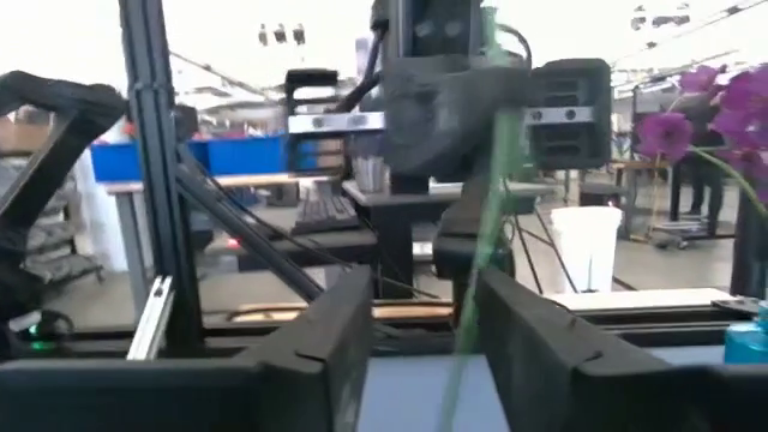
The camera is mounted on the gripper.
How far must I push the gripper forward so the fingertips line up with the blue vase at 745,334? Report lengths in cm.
18.2 centimetres
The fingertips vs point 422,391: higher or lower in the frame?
higher
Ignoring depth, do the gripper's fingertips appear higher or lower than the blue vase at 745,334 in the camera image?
higher
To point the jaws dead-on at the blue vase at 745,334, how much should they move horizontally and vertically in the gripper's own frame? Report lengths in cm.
right by 29.9 centimetres; down by 15.7 centimetres
